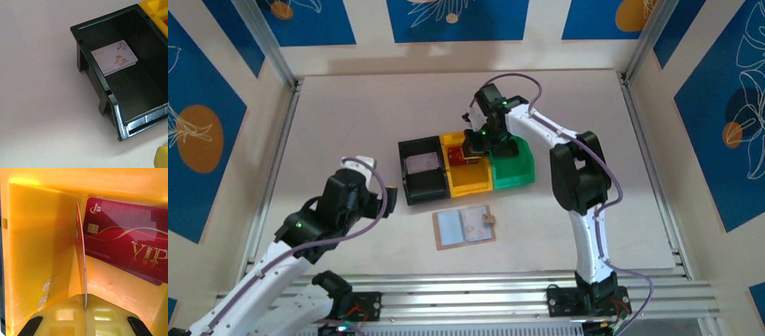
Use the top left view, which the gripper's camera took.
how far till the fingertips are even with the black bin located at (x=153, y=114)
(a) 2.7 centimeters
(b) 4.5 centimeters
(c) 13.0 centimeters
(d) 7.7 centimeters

c

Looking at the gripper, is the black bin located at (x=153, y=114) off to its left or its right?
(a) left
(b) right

b

